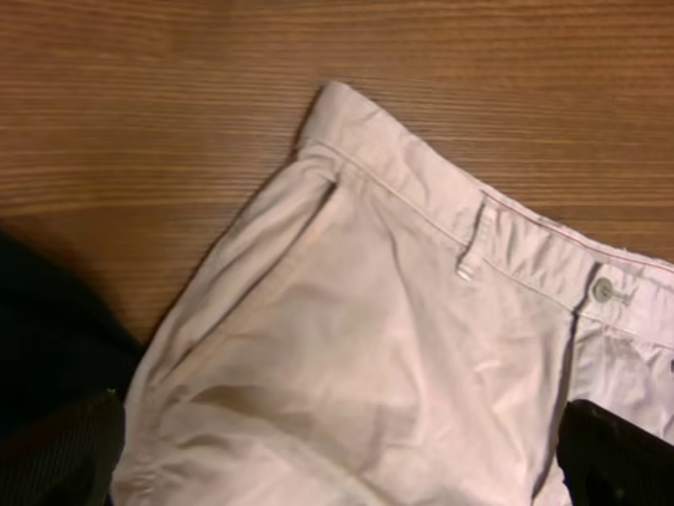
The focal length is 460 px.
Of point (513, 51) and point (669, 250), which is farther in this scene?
point (669, 250)

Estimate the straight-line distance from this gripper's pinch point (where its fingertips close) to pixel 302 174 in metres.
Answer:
0.18

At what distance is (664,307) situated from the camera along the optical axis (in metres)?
0.33

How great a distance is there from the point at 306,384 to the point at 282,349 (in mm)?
26

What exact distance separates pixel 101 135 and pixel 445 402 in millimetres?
265

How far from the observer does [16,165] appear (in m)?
0.25

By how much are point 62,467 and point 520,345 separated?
0.29 metres

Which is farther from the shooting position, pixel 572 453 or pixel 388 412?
pixel 388 412

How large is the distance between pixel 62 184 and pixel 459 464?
29.7 centimetres

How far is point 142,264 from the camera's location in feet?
0.86

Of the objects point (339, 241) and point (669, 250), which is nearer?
point (339, 241)

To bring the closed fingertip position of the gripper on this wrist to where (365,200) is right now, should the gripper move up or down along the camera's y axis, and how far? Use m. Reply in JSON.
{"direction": "up", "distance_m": 0.065}

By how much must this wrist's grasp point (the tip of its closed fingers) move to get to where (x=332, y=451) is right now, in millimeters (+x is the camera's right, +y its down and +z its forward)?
(-4, 89, 187)

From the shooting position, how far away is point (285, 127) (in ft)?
0.91

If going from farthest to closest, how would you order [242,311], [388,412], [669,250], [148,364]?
[669,250] > [388,412] > [242,311] > [148,364]

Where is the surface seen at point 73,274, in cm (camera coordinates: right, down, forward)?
(-14.4, 1.2, 25.1)

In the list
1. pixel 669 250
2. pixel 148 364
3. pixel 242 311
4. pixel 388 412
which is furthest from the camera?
pixel 669 250

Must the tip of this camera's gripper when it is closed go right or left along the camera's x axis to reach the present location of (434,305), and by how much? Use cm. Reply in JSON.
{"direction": "right", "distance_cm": 6.3}

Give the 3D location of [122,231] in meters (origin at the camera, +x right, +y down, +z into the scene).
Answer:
(-0.121, -0.012, 0.259)

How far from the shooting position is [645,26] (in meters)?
0.33

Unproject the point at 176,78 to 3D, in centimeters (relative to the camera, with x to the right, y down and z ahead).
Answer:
(-9.3, -10.1, 26.5)

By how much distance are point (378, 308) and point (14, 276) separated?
202mm

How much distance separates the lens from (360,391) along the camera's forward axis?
286 millimetres

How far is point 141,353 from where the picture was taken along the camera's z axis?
25.3 cm

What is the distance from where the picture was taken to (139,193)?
0.26 metres

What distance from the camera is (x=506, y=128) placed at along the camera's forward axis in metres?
0.31
